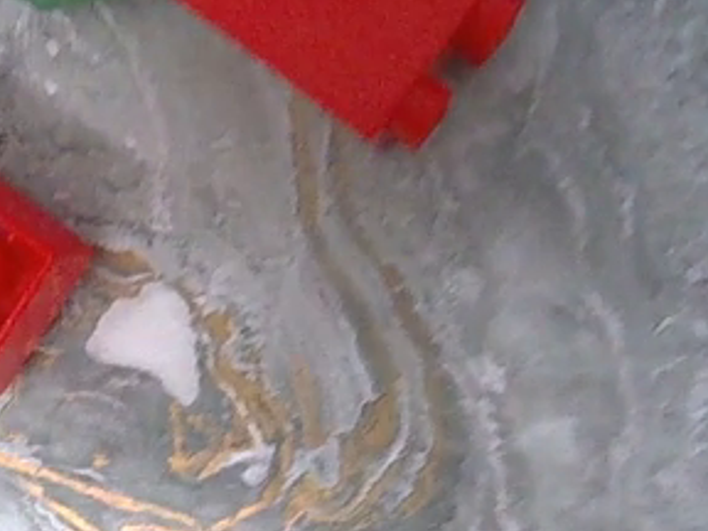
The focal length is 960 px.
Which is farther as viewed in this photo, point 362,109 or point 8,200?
point 8,200

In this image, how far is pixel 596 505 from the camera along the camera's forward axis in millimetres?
162

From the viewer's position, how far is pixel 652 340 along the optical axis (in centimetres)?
15.9

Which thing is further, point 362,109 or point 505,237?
point 505,237

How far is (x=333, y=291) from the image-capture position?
0.162 m

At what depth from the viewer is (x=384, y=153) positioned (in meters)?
0.160

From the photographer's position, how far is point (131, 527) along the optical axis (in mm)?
167

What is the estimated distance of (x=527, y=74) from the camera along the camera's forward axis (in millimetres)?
158

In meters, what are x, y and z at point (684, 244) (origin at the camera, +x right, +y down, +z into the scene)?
(0.051, -0.003, 0.158)

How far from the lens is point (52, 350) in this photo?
6.54 inches

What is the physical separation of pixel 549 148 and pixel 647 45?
0.021 meters

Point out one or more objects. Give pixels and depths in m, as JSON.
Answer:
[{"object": "veined marble-look tabletop", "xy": [704, 158], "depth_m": 0.157}]

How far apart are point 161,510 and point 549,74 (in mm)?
98

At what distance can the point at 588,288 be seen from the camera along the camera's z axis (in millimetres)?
160

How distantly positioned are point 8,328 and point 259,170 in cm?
4.9

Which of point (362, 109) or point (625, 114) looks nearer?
point (362, 109)

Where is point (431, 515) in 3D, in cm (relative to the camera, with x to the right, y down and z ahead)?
(1.2, 4.2, 16.3)

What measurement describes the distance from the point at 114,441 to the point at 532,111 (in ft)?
0.296
